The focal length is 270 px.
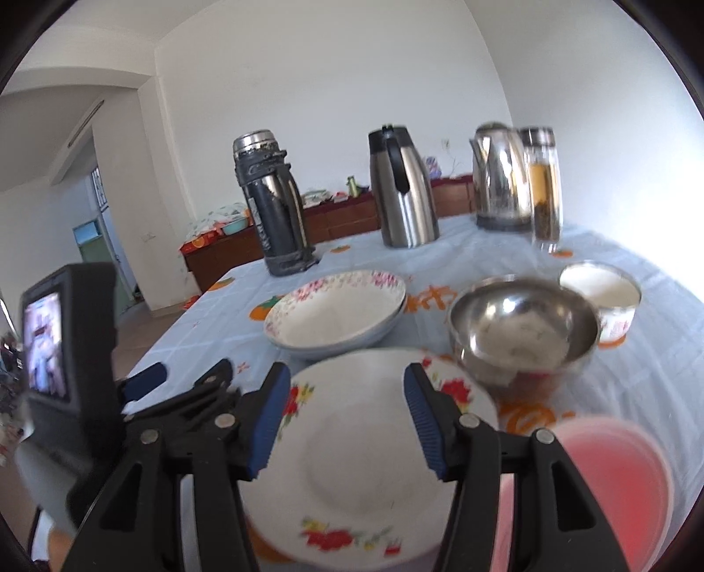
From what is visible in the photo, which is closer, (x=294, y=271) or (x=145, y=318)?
(x=294, y=271)

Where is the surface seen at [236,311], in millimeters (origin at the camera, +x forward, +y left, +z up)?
(483, 204, -20)

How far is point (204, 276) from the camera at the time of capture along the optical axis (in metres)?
2.54

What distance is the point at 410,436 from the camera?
0.18 meters

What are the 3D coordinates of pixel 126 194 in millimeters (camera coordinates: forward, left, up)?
(2557, 2957, 1446)

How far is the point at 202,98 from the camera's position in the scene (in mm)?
2028

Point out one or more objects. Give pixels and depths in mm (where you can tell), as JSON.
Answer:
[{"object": "white cup", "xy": [601, 304]}, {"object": "steel bowl", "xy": [524, 330], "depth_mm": 185}, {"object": "pink tub", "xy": [612, 489]}, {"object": "white plate", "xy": [352, 467], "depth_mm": 165}]

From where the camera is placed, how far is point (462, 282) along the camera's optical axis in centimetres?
35.6

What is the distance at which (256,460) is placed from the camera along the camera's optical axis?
0.07 m

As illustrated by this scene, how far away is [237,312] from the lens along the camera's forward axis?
1.559ft

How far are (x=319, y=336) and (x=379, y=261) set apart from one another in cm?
24.3

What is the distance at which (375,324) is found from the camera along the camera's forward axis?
0.25m

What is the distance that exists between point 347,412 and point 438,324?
5.69 inches

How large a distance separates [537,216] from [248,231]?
7.619 feet

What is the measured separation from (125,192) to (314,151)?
2707 millimetres

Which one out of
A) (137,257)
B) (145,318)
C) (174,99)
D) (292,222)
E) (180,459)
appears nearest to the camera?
(180,459)

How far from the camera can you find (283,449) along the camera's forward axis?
0.616ft
